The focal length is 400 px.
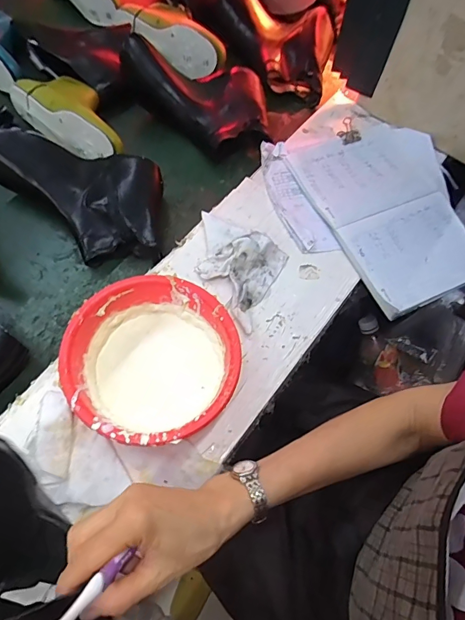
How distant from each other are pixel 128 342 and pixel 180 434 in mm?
149

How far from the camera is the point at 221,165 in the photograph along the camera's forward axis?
71.8 centimetres

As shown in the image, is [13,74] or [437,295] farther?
[13,74]

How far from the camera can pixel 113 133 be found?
0.634 m

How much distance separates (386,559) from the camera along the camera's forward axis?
0.285 m

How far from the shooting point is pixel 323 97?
0.813 m

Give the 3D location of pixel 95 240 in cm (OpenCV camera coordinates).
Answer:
(-19.7, -9.7, 58.7)

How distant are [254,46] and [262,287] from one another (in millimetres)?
512

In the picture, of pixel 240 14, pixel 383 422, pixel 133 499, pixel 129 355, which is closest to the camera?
pixel 133 499

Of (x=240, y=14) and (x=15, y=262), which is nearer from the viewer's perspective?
(x=15, y=262)

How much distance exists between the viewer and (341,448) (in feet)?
1.202

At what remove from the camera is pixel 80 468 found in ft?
1.414

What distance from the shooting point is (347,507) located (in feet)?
1.323

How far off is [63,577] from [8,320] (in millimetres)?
388

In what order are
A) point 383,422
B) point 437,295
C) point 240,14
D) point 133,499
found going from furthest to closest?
point 240,14, point 437,295, point 383,422, point 133,499

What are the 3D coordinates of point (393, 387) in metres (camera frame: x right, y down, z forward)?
(0.272, 0.132, 0.663)

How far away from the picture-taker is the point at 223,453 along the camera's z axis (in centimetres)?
46.2

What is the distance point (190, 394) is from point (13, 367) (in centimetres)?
22.4

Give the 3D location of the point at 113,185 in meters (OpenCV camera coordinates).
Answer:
(-0.174, -0.178, 0.602)

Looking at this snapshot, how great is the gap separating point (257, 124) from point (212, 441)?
521 millimetres

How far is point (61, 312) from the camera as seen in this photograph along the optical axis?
1.872ft

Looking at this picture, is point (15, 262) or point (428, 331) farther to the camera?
point (428, 331)

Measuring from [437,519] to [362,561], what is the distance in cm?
14.7
